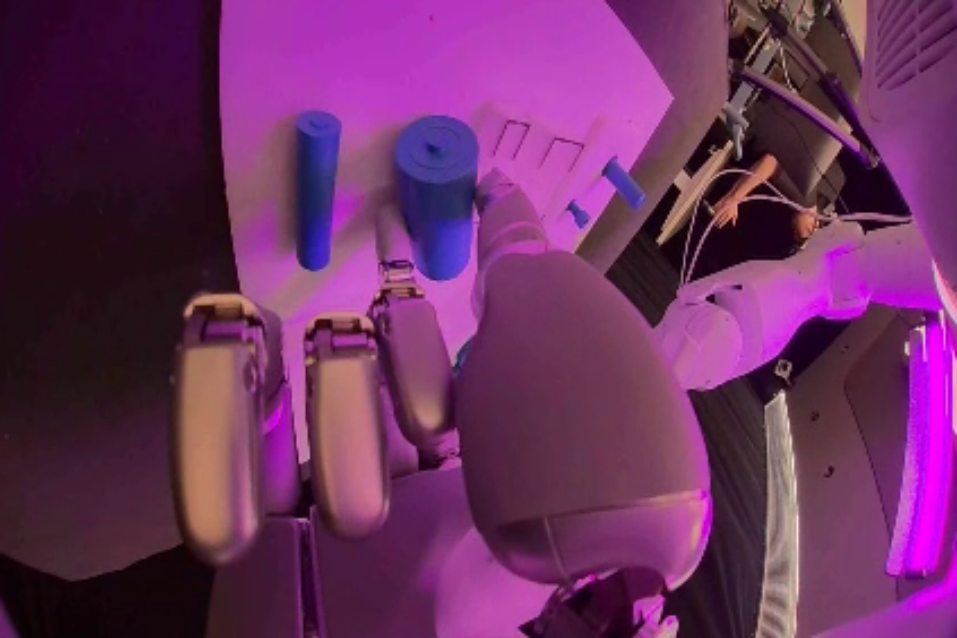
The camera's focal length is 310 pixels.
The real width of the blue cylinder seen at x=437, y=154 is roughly 2.7 cm.
